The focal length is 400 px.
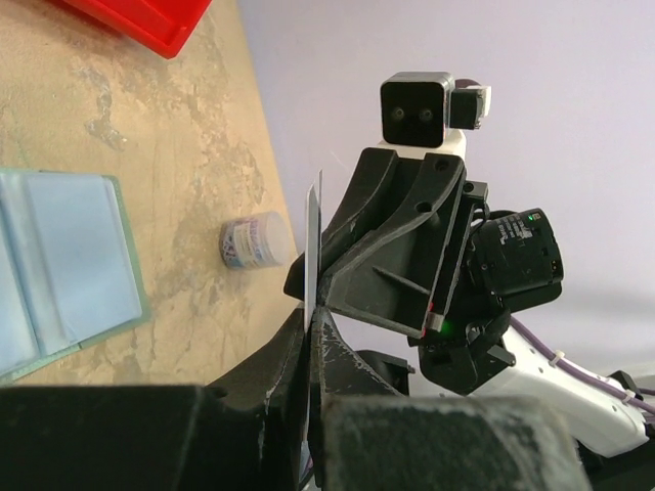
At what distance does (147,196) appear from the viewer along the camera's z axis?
0.31m

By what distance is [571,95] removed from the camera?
0.55 meters

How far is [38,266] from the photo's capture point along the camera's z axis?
0.20m

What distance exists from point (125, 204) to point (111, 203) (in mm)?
33

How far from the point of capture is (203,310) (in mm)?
359

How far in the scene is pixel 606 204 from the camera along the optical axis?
22.68 inches

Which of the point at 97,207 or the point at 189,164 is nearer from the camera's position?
the point at 97,207

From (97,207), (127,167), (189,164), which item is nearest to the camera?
(97,207)

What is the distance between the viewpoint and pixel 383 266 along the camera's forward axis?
0.18 meters

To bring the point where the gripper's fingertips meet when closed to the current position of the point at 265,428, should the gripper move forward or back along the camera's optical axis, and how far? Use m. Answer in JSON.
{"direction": "back", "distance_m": 0.104}

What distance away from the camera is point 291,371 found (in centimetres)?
8.5

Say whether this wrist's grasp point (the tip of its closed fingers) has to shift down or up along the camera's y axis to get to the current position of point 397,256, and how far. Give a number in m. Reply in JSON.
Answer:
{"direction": "up", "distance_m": 0.021}

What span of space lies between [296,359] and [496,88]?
0.59 m

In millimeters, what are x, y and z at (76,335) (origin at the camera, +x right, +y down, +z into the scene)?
(-141, 47, 217)

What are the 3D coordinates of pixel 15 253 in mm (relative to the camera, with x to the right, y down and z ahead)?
(-156, 2, 194)

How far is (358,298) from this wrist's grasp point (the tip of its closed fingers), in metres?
0.03

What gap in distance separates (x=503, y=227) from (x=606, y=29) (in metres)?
0.45

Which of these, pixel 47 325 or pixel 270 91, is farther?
pixel 270 91

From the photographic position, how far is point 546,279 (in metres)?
0.27

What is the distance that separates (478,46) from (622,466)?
1.748 feet

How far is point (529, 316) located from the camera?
0.65 meters

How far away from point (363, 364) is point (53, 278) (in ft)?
0.65

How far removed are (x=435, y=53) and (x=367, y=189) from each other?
1.488 ft

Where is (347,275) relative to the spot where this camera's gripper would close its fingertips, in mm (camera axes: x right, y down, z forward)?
(14, -14, 10)

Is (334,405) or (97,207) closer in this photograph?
(334,405)

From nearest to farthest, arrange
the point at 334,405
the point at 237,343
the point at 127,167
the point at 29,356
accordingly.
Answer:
the point at 334,405 → the point at 29,356 → the point at 127,167 → the point at 237,343

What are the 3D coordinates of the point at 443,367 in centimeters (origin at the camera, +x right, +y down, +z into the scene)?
(8.7, 9.3, 31.2)
